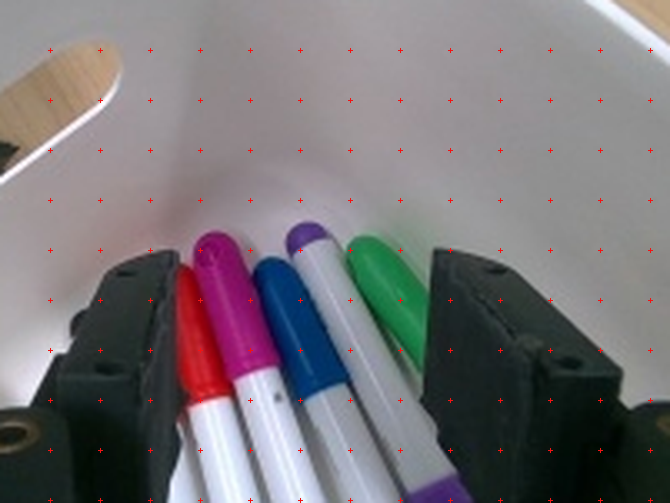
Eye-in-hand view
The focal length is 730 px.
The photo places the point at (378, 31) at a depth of 16.8 cm.
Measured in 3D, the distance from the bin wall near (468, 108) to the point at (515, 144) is 1.4 cm.
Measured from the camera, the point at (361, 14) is 16.7 cm away.
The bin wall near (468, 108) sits 16.3 cm from the camera.
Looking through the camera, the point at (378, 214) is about 23.1 cm away.
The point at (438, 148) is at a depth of 18.6 cm.
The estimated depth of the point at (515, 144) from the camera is 15.6 cm.
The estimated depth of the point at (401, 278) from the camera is 22.5 cm.
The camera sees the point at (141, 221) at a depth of 21.8 cm.
